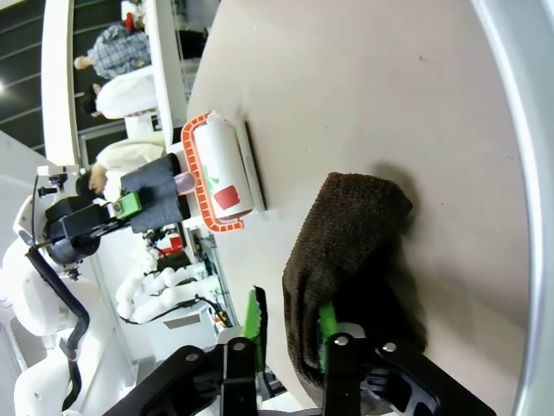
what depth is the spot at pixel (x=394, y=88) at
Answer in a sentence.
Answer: The spot at pixel (x=394, y=88) sits about 0.136 metres away.
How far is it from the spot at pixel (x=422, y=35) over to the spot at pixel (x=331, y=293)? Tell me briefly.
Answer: 0.115 metres
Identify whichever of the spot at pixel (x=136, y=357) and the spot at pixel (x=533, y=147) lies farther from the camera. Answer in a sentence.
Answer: The more distant is the spot at pixel (x=136, y=357).
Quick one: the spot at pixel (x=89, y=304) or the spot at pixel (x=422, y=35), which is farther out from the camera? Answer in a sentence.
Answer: The spot at pixel (x=89, y=304) is more distant.
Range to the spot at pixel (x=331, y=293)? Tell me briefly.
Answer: About 0.122 metres.
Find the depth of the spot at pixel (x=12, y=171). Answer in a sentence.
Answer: It's 2.615 metres away.
